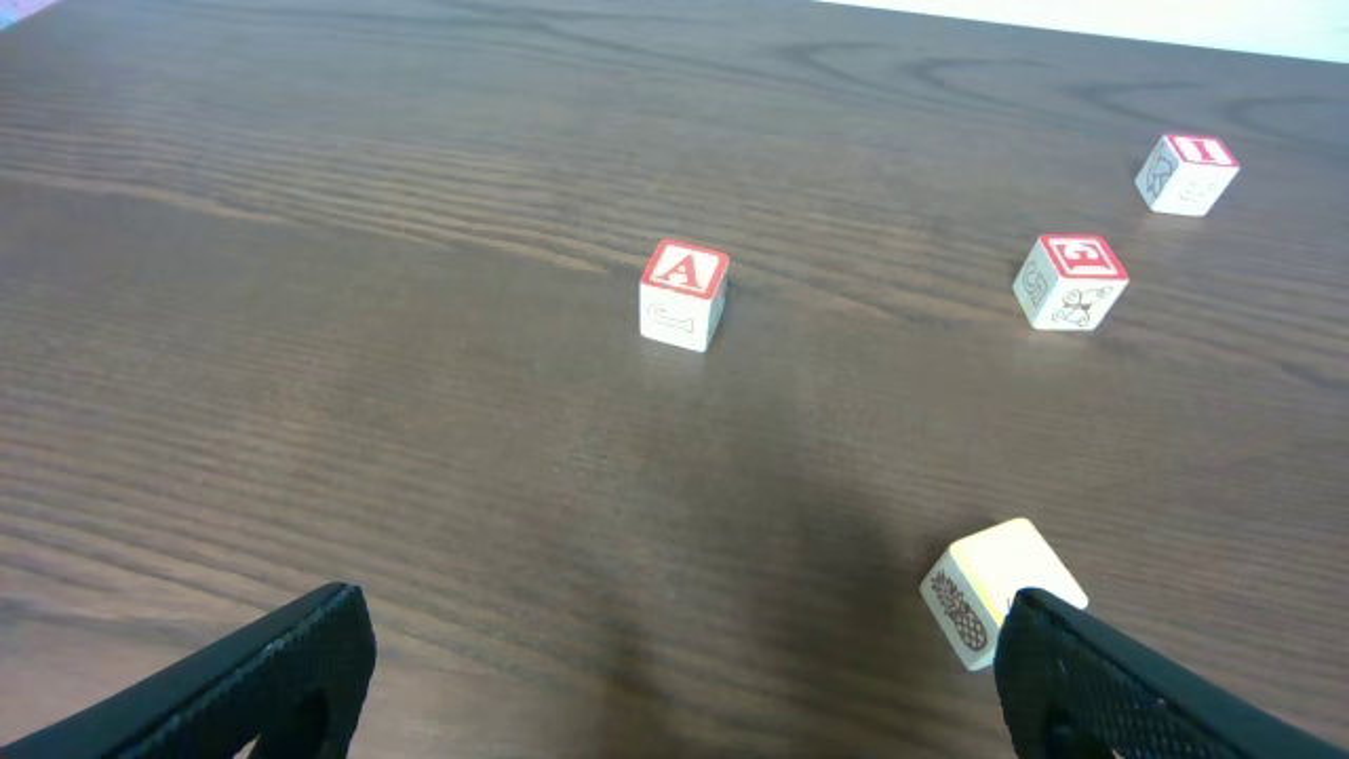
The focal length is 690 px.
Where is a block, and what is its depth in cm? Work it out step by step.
Location: (995, 561)
Edge pixels: (938, 624), (1054, 555)
Span in pixels = sqrt((1054 - 938)^2 + (624 - 555)^2) = 135 px
True span: about 4.0 cm
Depth = focal length * true span / span in pixels = 690 * 4.0 / 135 = 20.4 cm
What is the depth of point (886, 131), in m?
0.409
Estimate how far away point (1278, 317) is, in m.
0.319
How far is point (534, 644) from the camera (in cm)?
21.0
